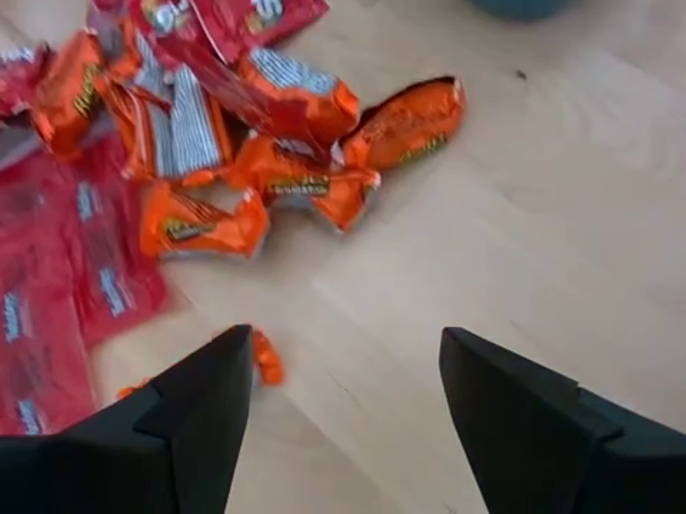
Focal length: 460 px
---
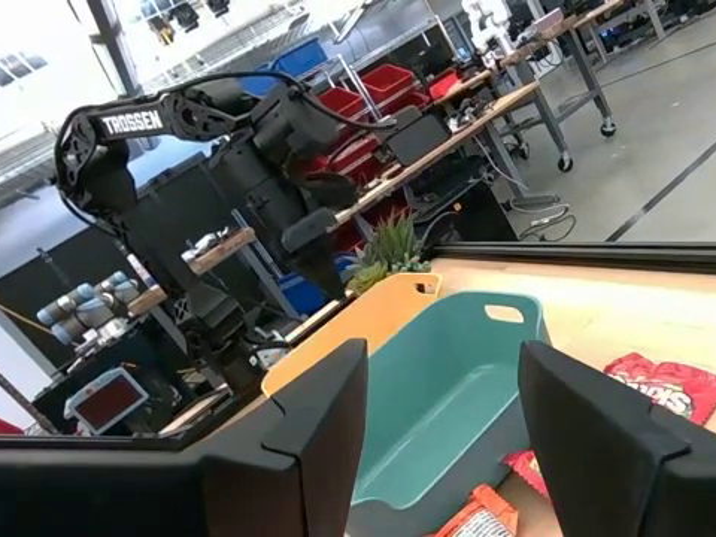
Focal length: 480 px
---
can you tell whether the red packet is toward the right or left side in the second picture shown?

right

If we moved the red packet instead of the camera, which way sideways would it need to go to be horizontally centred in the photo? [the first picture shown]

right

